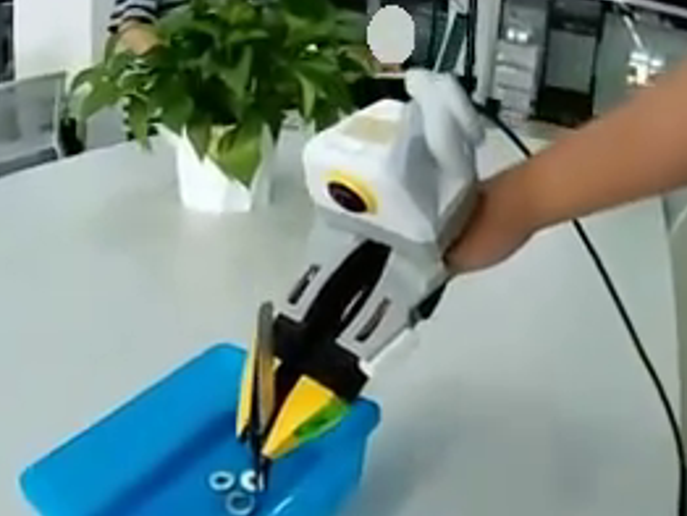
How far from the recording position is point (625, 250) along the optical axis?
29.65 inches

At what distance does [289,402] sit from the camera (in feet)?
0.875

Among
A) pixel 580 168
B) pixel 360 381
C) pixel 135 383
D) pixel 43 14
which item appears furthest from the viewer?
pixel 43 14

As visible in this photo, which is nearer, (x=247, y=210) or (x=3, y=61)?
(x=247, y=210)

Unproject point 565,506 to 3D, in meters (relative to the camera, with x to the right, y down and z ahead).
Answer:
(0.137, 0.149, 0.294)

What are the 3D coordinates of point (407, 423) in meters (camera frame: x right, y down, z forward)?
(0.044, 0.113, 0.367)

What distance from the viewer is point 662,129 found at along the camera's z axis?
26.3 cm

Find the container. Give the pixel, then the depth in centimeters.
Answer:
(135, 496), 28.1 centimeters

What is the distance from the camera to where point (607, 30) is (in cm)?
528.7

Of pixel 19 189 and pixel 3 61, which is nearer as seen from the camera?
pixel 19 189

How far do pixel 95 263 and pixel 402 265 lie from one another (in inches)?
17.18

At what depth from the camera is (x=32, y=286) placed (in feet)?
1.731

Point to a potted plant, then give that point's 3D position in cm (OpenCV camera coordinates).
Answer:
(237,77), at (-11.4, -19.9, 57.3)

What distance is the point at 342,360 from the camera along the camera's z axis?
0.270 metres

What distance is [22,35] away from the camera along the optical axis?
126.24 inches

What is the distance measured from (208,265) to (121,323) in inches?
5.64

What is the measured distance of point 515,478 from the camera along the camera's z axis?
0.319 meters

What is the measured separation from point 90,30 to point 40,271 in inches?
116.58

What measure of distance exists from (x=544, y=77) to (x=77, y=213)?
6.065m
